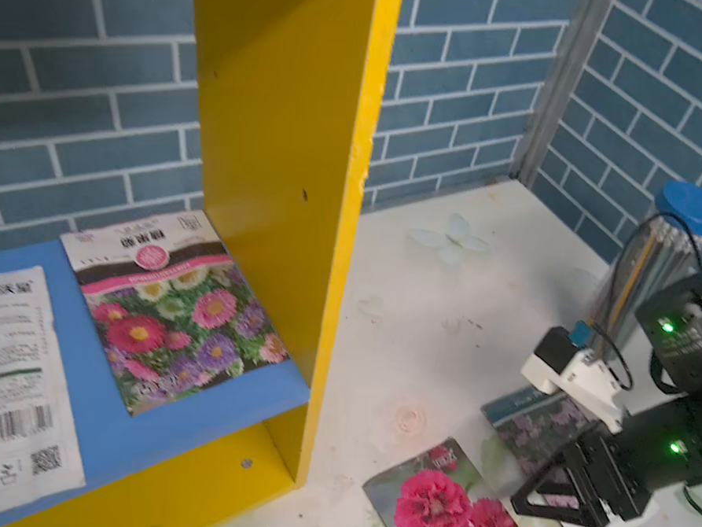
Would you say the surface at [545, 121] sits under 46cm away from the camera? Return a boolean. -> False
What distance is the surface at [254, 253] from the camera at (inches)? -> 15.8in.
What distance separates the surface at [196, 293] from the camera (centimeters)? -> 41.1cm.
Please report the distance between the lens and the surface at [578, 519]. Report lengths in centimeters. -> 40.5cm.
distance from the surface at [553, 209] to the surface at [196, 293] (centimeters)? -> 70.0cm.
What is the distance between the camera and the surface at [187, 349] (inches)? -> 14.7in.
